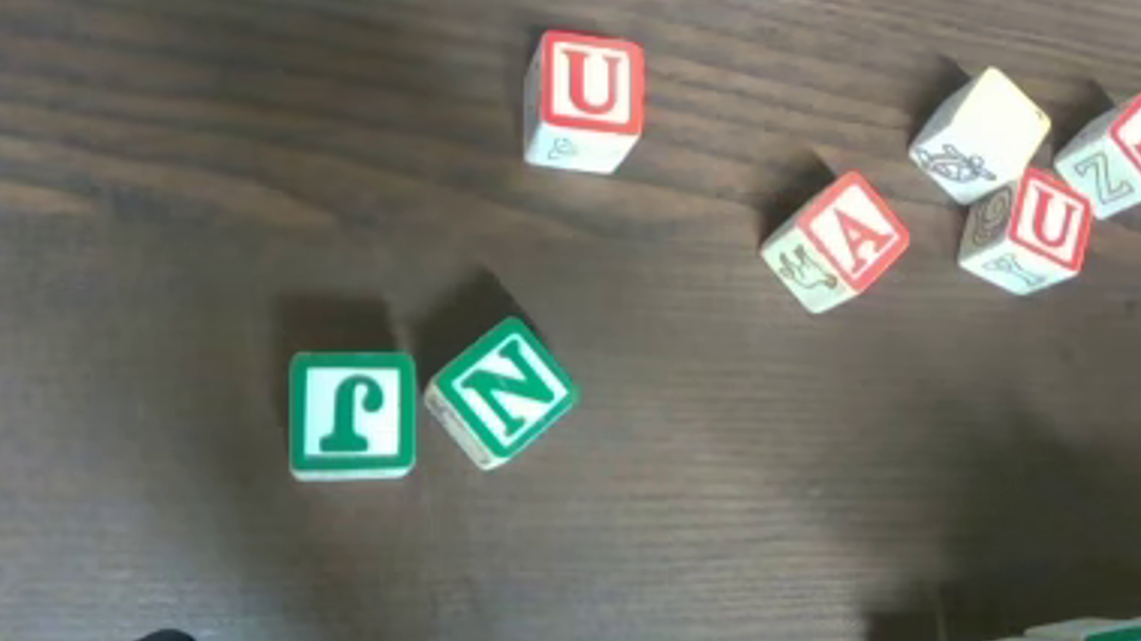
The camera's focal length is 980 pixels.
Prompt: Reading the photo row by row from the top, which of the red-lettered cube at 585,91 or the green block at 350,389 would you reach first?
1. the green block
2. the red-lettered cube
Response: 2.

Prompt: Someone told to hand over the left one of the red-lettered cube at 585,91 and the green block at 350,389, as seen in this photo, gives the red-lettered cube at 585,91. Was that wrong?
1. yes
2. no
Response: 1.

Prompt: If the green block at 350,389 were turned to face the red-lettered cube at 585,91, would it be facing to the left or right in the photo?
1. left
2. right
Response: 2.

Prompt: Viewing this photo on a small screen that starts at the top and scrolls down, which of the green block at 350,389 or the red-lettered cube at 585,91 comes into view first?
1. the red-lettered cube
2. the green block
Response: 1.

